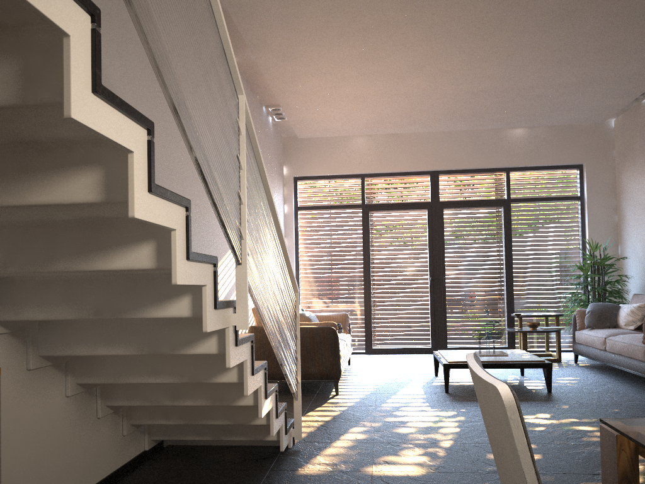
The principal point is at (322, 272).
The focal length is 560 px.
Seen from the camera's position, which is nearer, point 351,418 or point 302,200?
point 351,418

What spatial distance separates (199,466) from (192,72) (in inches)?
96.5

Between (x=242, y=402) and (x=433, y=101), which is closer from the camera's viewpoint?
(x=242, y=402)

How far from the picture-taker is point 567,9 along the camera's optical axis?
15.8 feet

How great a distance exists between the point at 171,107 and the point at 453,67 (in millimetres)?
5110

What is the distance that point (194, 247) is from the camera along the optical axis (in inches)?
182

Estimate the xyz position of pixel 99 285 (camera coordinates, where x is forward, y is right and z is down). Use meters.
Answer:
(2.11, -0.84, 0.05)

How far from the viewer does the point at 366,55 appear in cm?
567

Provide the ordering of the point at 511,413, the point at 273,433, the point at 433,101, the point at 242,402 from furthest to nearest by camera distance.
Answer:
the point at 433,101, the point at 273,433, the point at 242,402, the point at 511,413

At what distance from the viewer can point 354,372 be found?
23.2ft

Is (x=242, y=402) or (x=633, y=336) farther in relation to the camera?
(x=633, y=336)

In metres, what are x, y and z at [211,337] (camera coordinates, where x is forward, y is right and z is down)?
(2.36, -0.47, 0.27)

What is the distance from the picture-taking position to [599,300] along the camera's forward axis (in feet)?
25.7

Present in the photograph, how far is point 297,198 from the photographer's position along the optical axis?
30.0ft

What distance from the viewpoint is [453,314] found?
29.2 ft

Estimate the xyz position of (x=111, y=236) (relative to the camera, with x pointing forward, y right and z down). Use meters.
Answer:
(1.80, -0.68, -0.12)

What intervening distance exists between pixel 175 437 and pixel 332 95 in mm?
4689

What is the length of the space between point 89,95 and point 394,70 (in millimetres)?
5331

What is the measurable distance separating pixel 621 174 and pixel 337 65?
5.00 m

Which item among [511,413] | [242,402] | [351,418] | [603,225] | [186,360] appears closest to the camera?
[511,413]

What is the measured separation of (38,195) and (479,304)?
8.06 meters

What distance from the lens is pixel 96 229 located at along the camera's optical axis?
181cm

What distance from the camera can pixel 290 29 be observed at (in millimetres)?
5072
